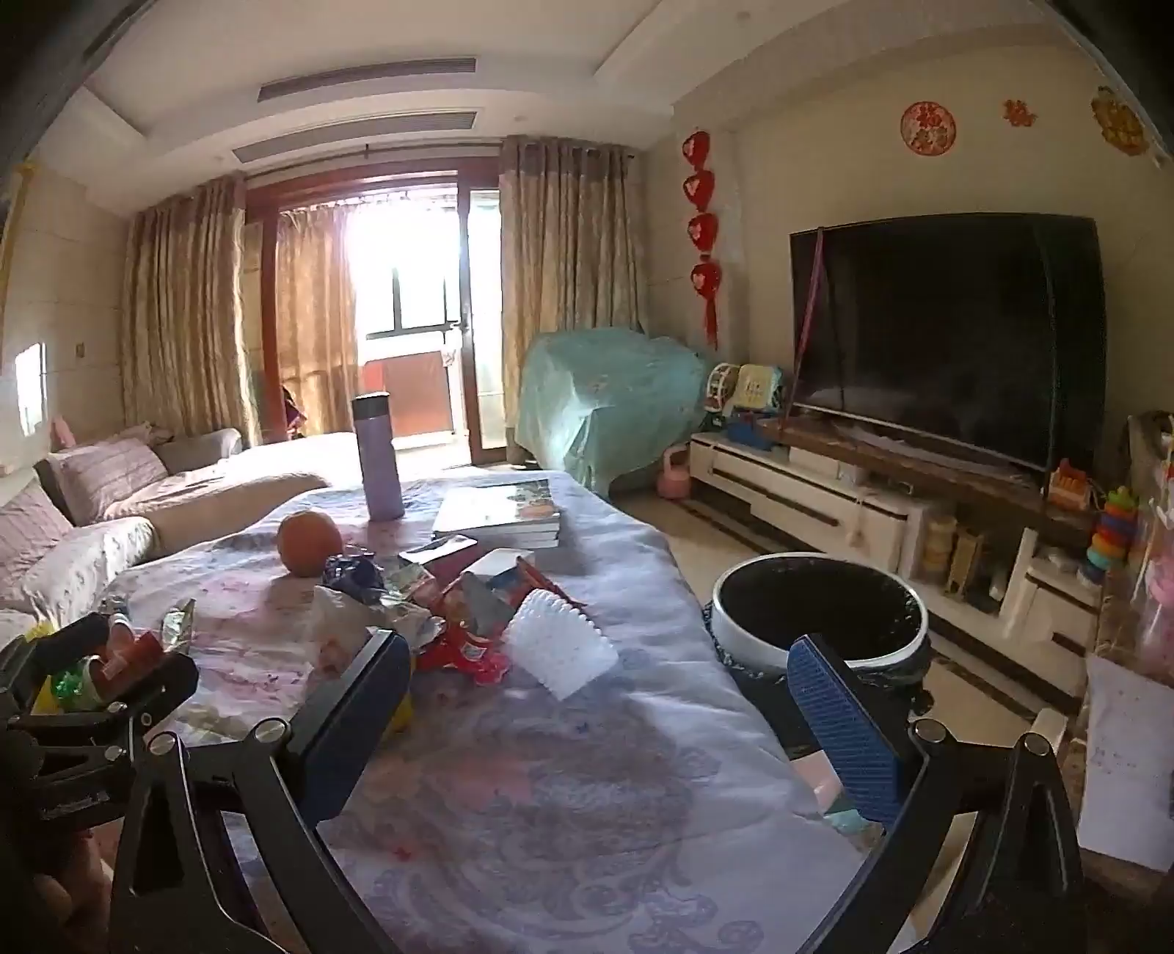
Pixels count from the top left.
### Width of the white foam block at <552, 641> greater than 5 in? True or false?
False.

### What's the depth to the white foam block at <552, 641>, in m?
0.355 m.

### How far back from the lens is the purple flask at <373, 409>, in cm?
66.2 cm.

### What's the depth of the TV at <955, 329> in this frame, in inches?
40.4 in.

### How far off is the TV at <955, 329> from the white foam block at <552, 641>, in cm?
151.6 cm.

